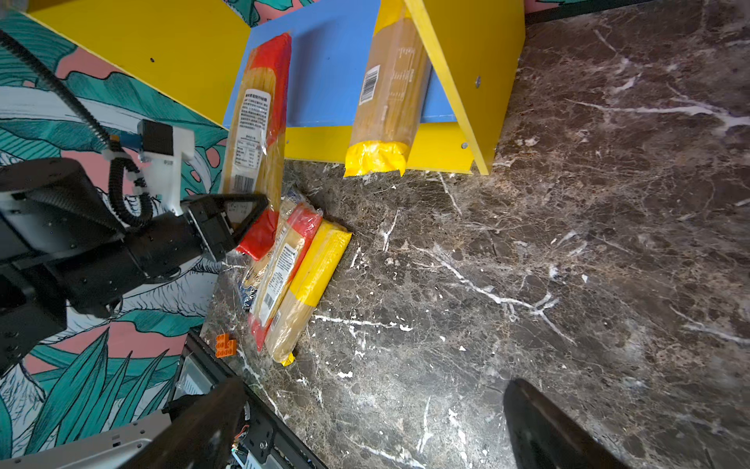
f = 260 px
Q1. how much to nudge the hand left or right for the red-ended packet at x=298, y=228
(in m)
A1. 0.143 m left

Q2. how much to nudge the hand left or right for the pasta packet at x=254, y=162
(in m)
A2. 0.159 m left

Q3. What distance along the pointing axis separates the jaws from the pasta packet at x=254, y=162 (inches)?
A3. 11.5 in

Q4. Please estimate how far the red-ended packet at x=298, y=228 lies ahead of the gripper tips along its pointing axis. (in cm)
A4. 39.3 cm

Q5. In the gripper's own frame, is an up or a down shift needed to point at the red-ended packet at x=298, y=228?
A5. down

